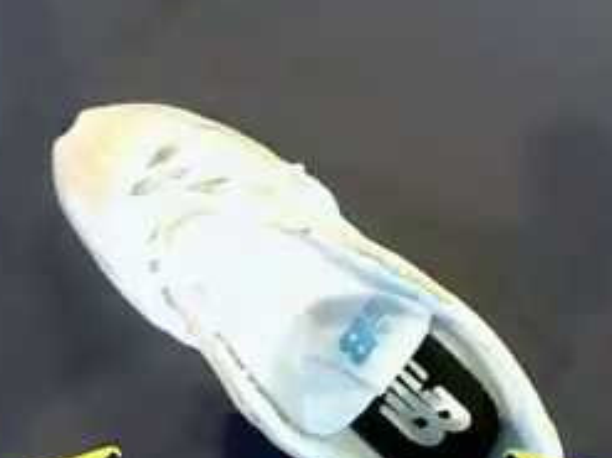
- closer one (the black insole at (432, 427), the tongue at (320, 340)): the tongue
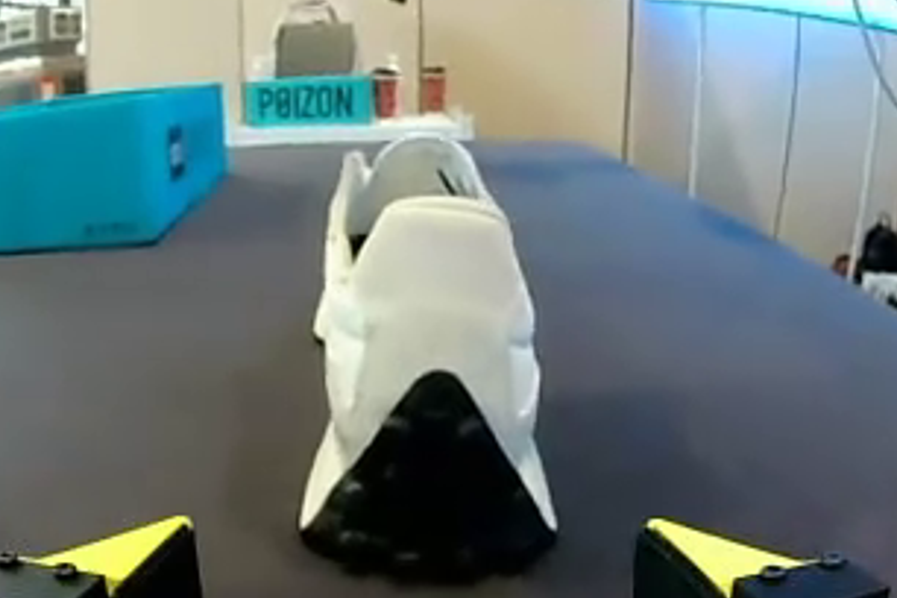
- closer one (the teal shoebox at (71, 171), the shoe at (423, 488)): the shoe
